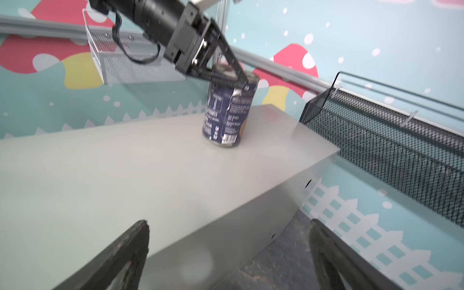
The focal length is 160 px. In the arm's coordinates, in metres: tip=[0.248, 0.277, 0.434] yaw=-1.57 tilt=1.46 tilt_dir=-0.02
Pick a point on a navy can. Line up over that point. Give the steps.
Navy can: pixel (229, 101)
Where the gripper would land: (207, 283)
Offset right in the picture ≈ 0.002 m
Offset up in the picture ≈ 0.171 m
Picture right, in the arm's axes = (cos(yaw), sin(yaw)) = (cos(-1.57), sin(-1.57)) = (0.001, -1.000)
Picture up, in the arm's axes = (-sin(yaw), cos(yaw)) = (1.000, 0.001)
Move = offset right × picture right + offset up × picture up = 0.002 × (0.001, -1.000) + 0.171 × (1.000, 0.001) = (0.171, -0.002) m
New position = tip + move = (0.248, 0.277) + (0.171, -0.002) = (0.419, 0.275) m
Length of the move = √(0.171² + (-0.002)²) = 0.171 m
Lined up to begin with (within 0.02 m)? 0.171 ≥ 0.02, so no
